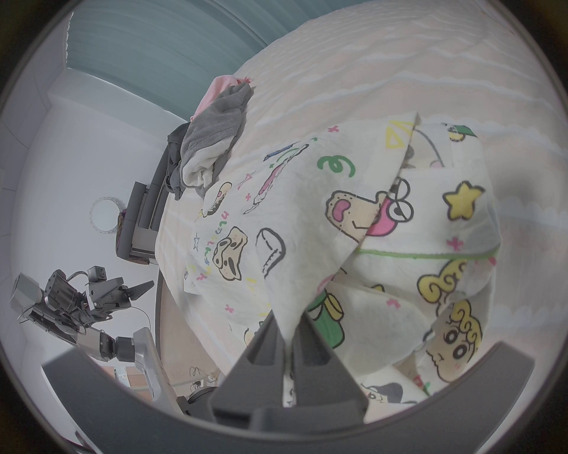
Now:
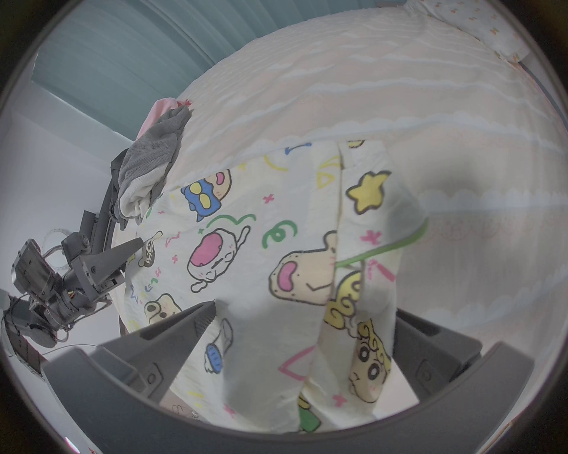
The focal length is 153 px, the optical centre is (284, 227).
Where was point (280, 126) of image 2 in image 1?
[372, 107]
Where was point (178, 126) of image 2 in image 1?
[241, 102]
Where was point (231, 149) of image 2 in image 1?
[316, 125]
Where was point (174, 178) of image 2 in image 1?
[242, 151]
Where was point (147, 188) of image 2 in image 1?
[211, 160]
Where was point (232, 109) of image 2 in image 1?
[308, 86]
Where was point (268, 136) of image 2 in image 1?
[360, 116]
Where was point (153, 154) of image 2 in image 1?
[218, 126]
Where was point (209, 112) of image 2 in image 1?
[277, 88]
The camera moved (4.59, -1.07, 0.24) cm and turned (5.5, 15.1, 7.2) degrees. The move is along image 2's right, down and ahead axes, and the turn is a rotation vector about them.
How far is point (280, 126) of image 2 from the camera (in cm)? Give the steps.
Match in image 1: (372, 107)
Lens distortion: too large to triangulate
Estimated depth ~ 15.0 cm
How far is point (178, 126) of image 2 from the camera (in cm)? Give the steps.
Match in image 1: (241, 102)
Lens distortion: too large to triangulate
Estimated depth ~ 33.0 cm
